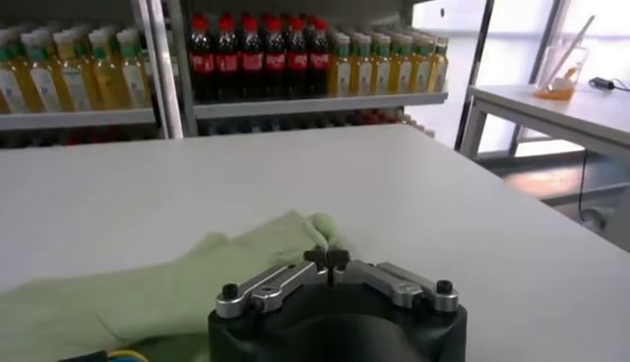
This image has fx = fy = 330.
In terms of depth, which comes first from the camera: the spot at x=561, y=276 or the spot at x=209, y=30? spot at x=561, y=276
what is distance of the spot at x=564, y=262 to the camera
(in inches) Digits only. 11.8
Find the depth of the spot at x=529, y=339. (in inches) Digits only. 9.0
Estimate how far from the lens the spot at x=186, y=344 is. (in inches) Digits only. 8.4
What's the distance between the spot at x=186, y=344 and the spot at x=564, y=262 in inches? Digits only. 12.9
